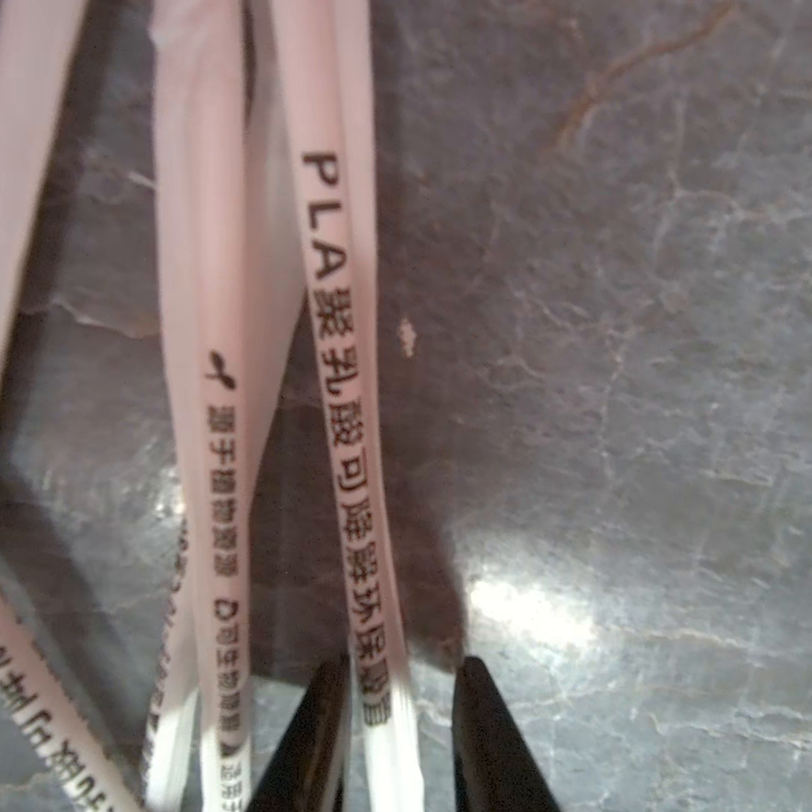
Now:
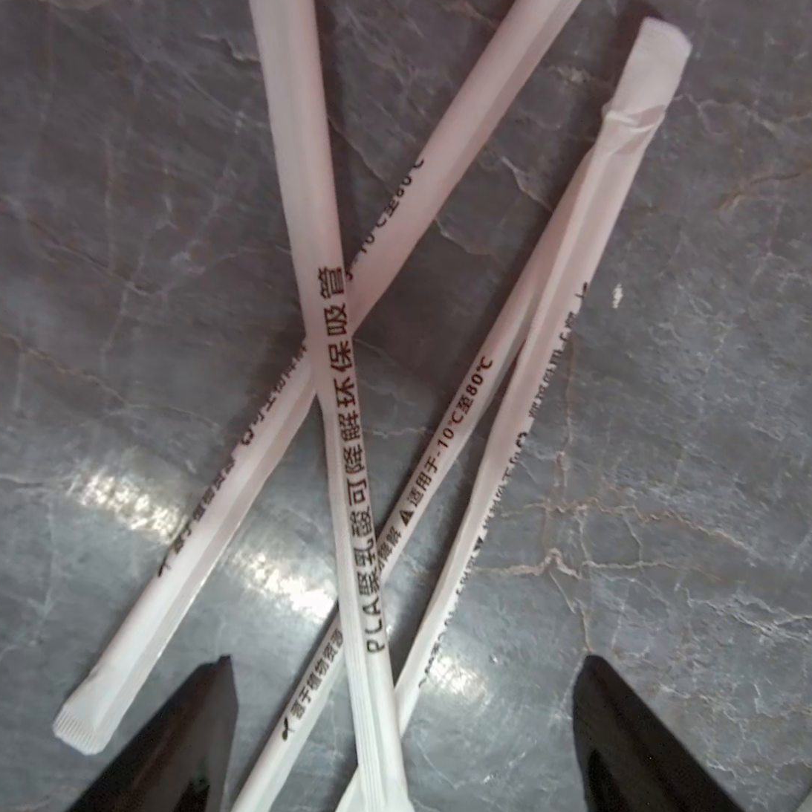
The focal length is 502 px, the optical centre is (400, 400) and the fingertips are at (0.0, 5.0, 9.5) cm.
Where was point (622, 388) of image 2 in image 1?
[461, 470]
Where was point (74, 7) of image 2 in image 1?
out of view
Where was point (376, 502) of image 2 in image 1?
[116, 706]
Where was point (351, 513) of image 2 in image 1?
[42, 757]
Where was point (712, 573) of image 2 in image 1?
[688, 687]
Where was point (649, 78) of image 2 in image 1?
out of view
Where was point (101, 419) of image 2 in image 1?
out of view
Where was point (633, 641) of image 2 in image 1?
[581, 789]
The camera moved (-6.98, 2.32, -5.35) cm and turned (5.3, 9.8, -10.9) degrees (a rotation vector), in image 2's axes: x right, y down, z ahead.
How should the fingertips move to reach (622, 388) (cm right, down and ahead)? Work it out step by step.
Same point in image 1: (461, 470)
Lens distortion: small
Corrected for the turn = (461, 470) rotated by (-5.3, -9.8, 10.9) degrees = (357, 520)
Disparity in x = 357 − 622 = -265 px
Pixels from centre = 357 − 400 = -43 px
Depth = (focal length × move right − pixels from centre × move ahead) ÷ disparity = (502 × (-6.98) − (-43) × (-5.35)) ÷ (-265) = (-3503.96 − 230.05) ÷ (-265) = -3734.01 ÷ (-265) = 14.1 cm
Right of the camera = (x − centre x) × depth ÷ focal length = (622 − 400) × 14.1 ÷ 502 = 6.2 cm
Down from the camera = (y − centre y) × depth ÷ focal length = (388 − 400) × 14.1 ÷ 502 = -0.3 cm
Offset = (right, down, depth) − fingertips = (6.2, -0.3, 14.1) − (0.0, 5.0, 9.5) = (6.2, -5.3, 4.6) cm
Between the fingers? no
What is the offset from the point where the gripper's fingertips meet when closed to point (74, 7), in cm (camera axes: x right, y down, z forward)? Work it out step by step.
Same point in image 1: out of view, so can't triangulate
Estimated depth ≈ 10.1 cm
Right of the camera ≈ -6.6 cm
Down from the camera ≈ -7.5 cm
Offset = (right, down, depth) − fingertips = (-6.6, -7.5, 10.1) − (0.0, 5.0, 9.5) = (-6.6, -12.5, 0.6) cm
Between the fingers? no
